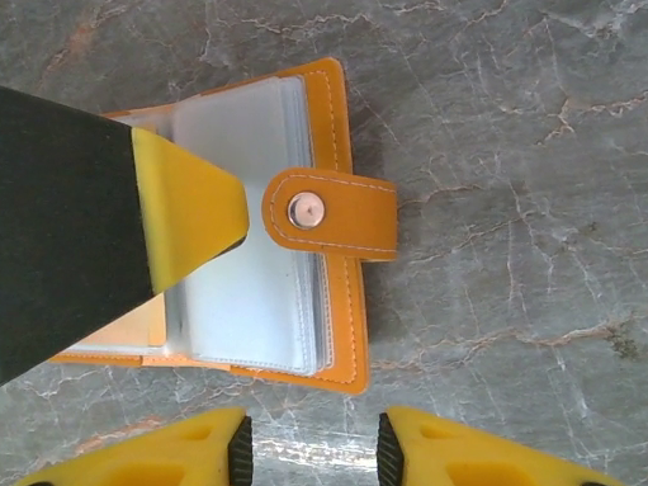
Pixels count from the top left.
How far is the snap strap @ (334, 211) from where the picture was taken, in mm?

Roughly 136 millimetres.

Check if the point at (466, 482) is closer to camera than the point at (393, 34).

Yep.

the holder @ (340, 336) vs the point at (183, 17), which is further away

The point at (183, 17).

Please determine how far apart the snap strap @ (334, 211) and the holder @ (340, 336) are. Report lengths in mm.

Roughly 43 millimetres.

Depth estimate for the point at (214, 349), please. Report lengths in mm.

Roughly 168 millimetres.

